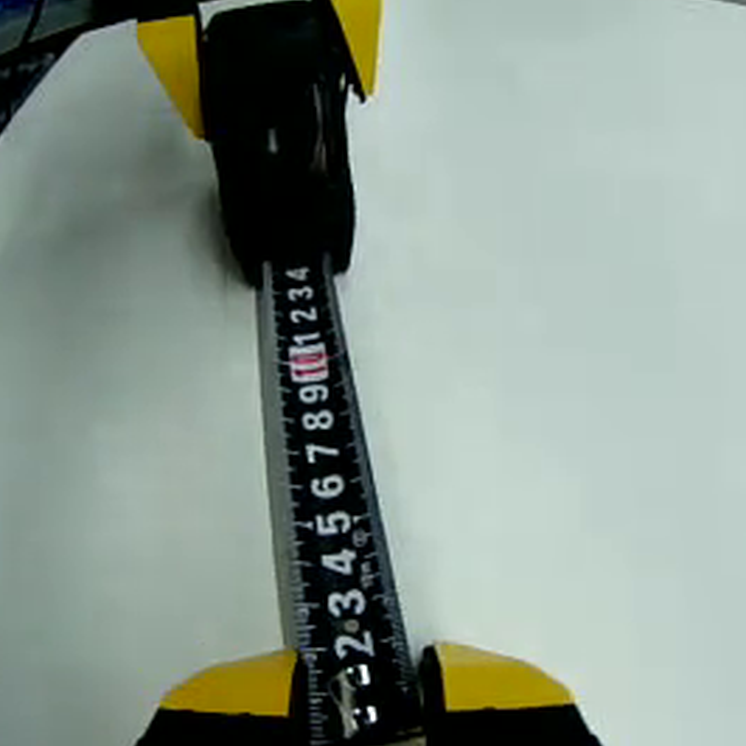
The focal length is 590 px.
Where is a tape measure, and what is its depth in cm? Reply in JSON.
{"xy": [340, 598], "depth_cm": 12.6}
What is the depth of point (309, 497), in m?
0.14
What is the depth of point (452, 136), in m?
0.27
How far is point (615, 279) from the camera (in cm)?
20.2
